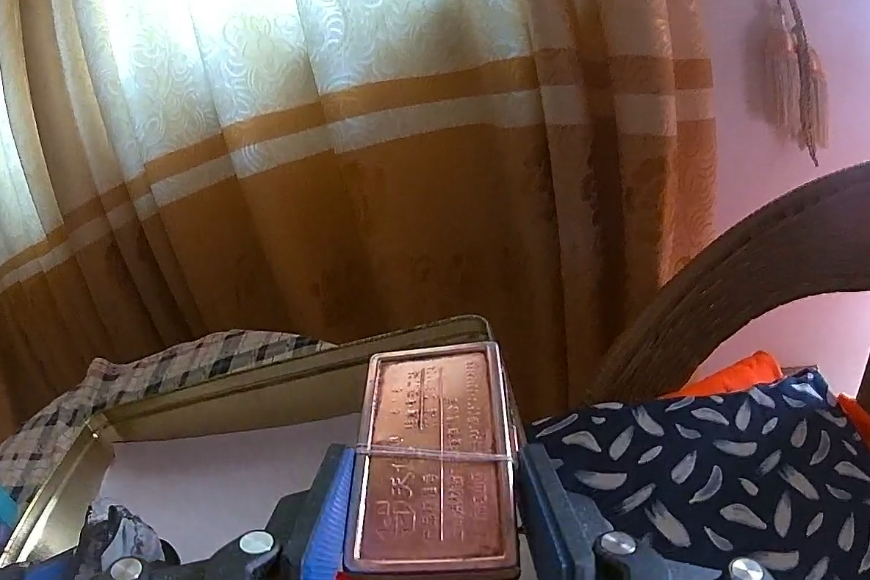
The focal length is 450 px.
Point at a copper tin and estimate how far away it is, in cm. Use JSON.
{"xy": [435, 464], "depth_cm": 11.2}
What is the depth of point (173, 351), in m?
0.409
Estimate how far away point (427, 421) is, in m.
0.123
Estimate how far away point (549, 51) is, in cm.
30.7
